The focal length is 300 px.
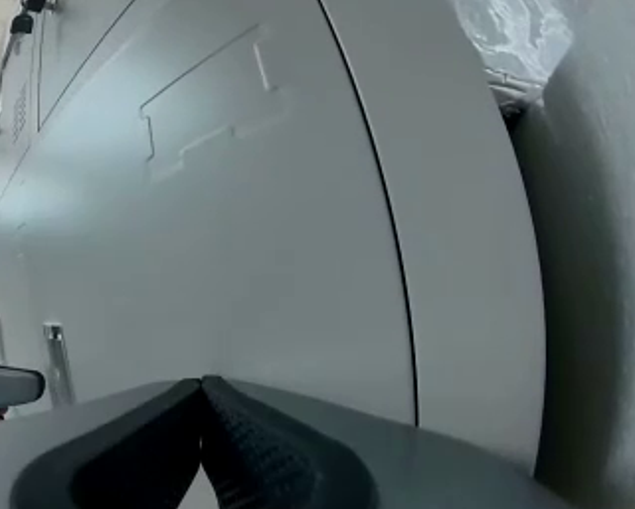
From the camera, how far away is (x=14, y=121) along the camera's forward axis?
219 mm

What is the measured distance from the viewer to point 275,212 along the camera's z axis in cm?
9.2

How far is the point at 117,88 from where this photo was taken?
0.400 feet

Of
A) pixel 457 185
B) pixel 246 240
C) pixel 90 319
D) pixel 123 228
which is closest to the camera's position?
pixel 457 185

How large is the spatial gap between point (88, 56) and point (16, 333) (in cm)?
34.1

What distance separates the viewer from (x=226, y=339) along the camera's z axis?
0.103 meters

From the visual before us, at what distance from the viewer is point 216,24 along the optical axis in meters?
0.093

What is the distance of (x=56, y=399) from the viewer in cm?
18.7

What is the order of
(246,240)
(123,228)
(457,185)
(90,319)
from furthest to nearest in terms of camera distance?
(90,319) > (123,228) > (246,240) > (457,185)

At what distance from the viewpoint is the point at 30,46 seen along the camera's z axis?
7.69 inches

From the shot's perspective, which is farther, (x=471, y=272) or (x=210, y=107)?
(x=210, y=107)

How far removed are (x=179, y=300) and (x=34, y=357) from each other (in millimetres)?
261

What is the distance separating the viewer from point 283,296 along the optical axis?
0.093 meters

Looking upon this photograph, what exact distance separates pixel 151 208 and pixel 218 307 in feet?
0.183

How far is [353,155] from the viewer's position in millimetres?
81

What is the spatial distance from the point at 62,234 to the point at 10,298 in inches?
9.16

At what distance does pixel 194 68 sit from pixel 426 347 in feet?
0.405

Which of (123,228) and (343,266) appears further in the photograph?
(123,228)

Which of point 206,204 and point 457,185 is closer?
point 457,185

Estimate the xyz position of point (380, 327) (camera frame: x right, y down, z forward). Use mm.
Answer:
(17, 19, 82)

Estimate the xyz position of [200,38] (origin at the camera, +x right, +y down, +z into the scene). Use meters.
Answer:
(-0.041, -0.088, 0.097)

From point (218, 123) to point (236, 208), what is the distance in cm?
3.3

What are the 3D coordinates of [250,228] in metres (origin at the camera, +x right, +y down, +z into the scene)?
(-0.021, -0.008, 0.096)
